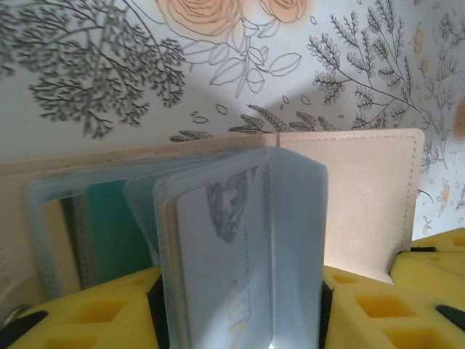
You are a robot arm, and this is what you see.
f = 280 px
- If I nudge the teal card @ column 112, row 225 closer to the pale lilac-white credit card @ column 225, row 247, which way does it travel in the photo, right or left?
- Right.
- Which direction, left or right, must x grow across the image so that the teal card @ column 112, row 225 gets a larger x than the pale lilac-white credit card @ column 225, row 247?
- Left.
